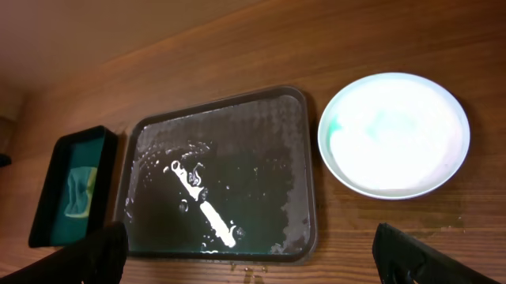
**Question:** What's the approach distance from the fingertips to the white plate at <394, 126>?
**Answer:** 28.0 cm along the approach axis.

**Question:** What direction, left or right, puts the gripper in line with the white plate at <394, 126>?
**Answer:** Right!

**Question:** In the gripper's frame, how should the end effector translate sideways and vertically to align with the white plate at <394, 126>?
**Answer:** It's 20.9 cm right and 6.5 cm down in the gripper's frame.

